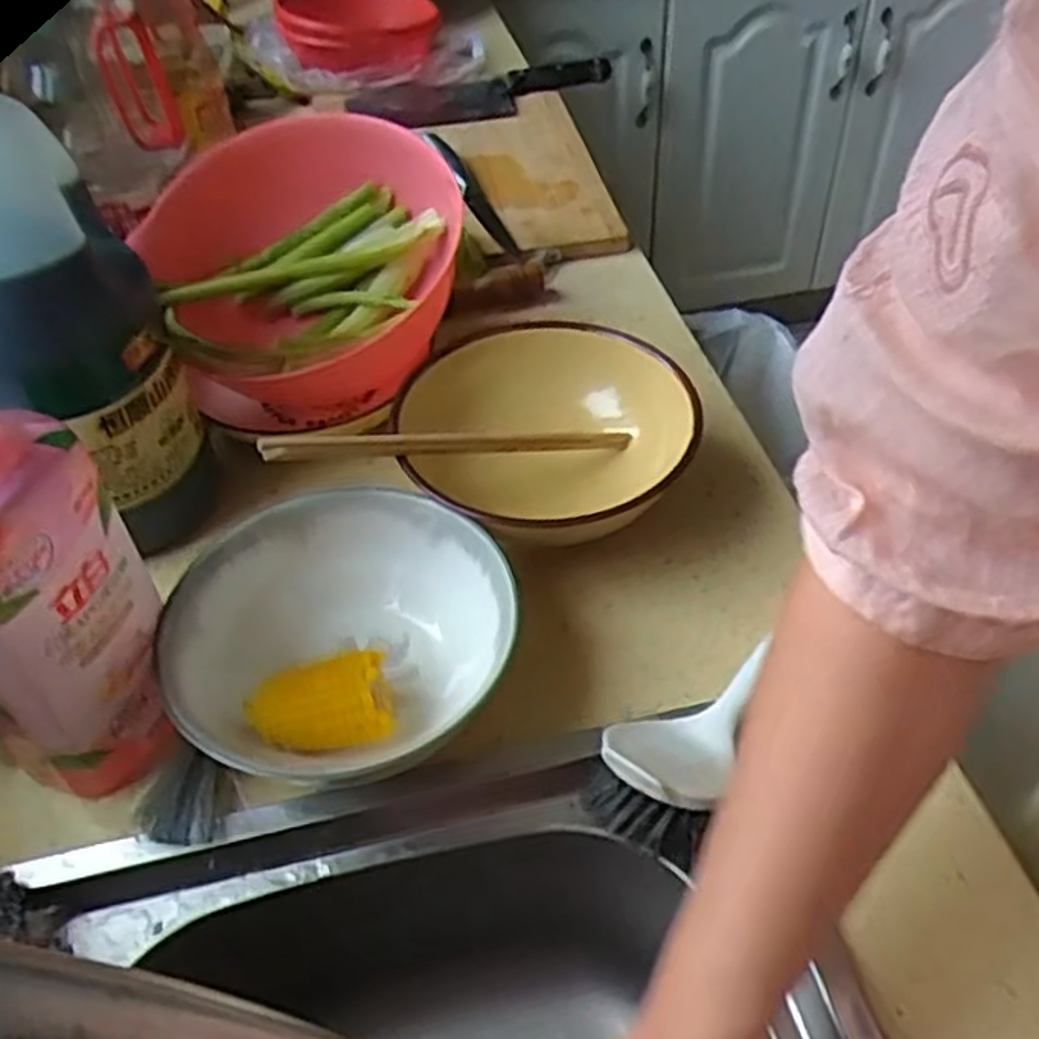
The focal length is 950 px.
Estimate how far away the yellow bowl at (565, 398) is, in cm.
58.0
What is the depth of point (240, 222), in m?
0.573
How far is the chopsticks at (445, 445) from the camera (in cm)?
55.0
